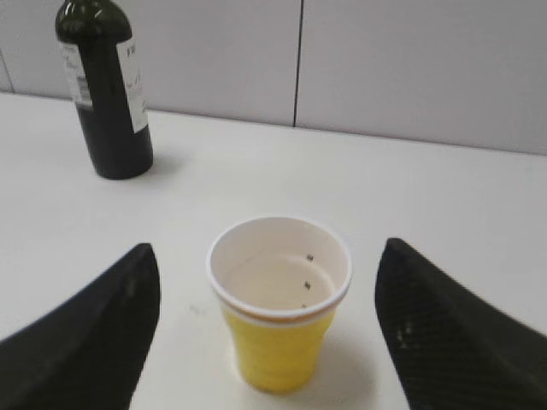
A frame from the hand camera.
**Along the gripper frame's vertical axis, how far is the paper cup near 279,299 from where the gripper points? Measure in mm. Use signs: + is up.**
-79

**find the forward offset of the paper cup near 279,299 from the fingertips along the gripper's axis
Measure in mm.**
87

